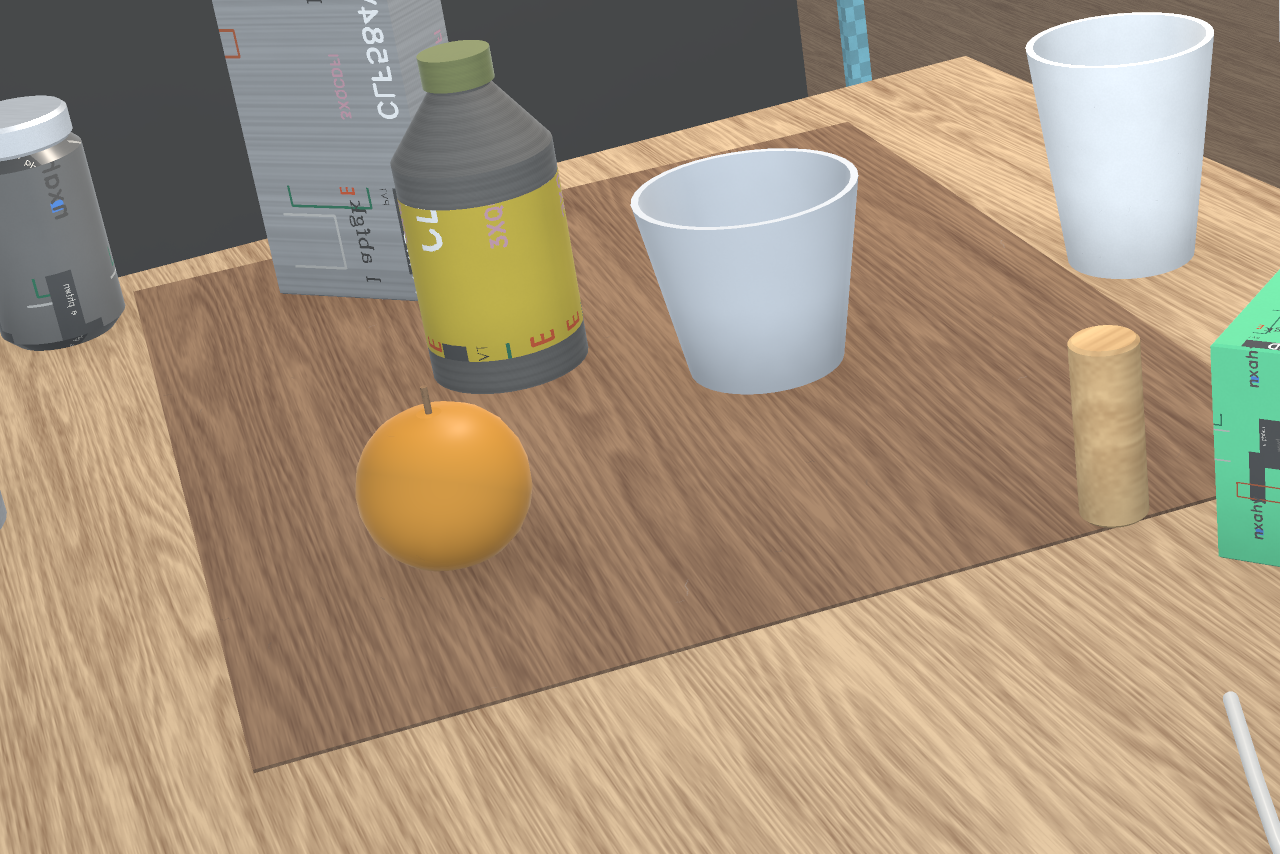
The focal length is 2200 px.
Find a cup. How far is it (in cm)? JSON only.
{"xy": [1125, 136], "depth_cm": 89.8}
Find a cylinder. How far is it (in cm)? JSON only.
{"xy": [1109, 425], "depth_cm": 72.4}
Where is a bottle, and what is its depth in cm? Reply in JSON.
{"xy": [486, 231], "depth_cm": 88.9}
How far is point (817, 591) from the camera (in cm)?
73.2
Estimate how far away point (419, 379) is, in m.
0.945
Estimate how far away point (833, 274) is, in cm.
86.5
